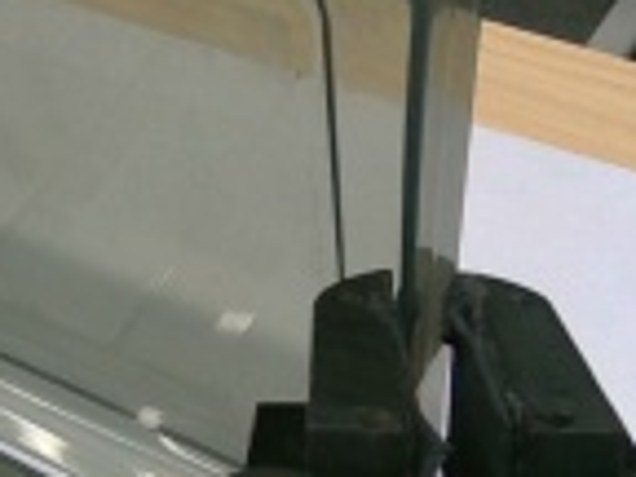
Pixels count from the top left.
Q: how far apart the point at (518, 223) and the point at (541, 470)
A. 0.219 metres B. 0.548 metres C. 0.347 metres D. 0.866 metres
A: A. 0.219 metres
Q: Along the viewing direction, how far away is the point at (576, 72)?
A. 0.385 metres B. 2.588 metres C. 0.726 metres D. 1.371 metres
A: A. 0.385 metres
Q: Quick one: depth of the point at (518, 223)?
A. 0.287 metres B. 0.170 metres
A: A. 0.287 metres
